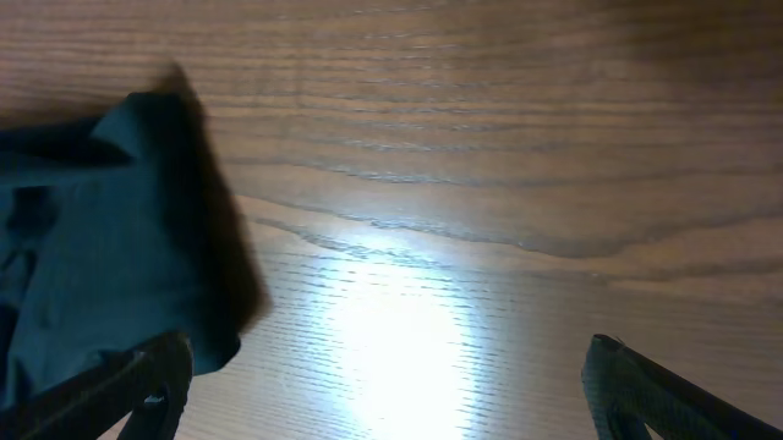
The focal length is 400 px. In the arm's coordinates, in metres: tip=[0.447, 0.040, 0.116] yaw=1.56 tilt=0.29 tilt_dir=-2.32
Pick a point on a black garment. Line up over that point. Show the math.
Black garment: at (110, 273)
Going straight down, the gripper lands at: (439, 231)
Offset right in the image ~ -0.178 m
Offset up in the image ~ -0.026 m
Image right, in the arm's axes = (cos(yaw), sin(yaw)) = (cos(1.56), sin(1.56)) = (0.011, 1.000)
Image up, in the arm's axes = (-sin(yaw), cos(yaw)) = (-1.000, 0.011)
Move = offset right * image right + offset up * image up = -0.178 * (0.011, 1.000) + (-0.026) * (-1.000, 0.011) = (0.024, -0.178) m
Target = tip + move = (0.447, 0.040) + (0.024, -0.178) = (0.471, -0.138) m
Distance to move = sqrt(0.024**2 + (-0.178)**2) = 0.180 m
Lined up to begin with (within 0.02 m)? 0.180 >= 0.02, so no
